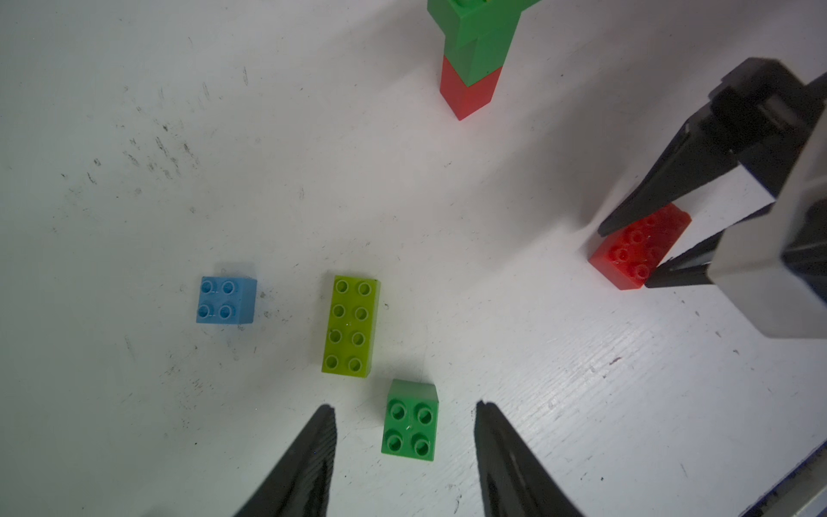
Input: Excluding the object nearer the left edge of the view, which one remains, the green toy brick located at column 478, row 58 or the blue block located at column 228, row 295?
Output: The green toy brick
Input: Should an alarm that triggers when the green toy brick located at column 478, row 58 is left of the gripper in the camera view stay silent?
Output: Yes
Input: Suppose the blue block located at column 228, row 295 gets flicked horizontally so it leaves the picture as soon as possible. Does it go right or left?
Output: Left
